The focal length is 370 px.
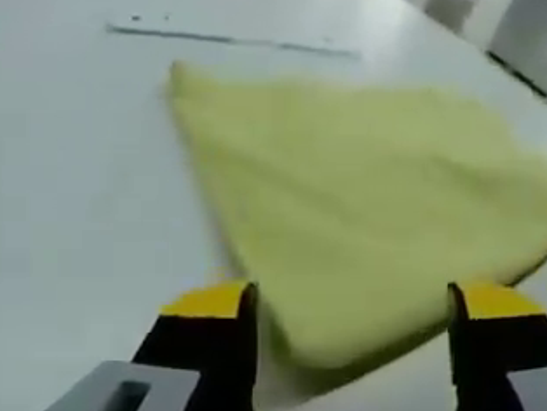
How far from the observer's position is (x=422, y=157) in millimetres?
262

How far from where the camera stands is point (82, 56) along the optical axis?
24.4cm

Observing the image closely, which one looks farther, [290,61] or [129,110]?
[290,61]

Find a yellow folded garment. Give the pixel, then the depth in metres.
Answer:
(354, 199), 0.208 metres

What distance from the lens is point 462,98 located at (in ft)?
1.278

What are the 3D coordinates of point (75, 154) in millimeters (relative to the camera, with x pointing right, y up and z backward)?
(-109, 22, -180)

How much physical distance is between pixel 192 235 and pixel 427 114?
26.0 centimetres

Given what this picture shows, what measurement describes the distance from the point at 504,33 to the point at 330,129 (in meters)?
5.111

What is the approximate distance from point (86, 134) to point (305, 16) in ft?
1.232

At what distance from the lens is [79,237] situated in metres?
0.149

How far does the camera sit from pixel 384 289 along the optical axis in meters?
0.164

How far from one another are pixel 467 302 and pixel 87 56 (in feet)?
0.940

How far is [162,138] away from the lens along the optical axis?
210 millimetres

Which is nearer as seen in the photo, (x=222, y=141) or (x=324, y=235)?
(x=324, y=235)

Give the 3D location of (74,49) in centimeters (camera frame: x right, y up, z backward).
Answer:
(-16.6, 11.1, -24.7)

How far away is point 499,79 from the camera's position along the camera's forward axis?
53.7cm

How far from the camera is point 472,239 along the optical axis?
207 millimetres

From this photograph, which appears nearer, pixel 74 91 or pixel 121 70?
pixel 74 91
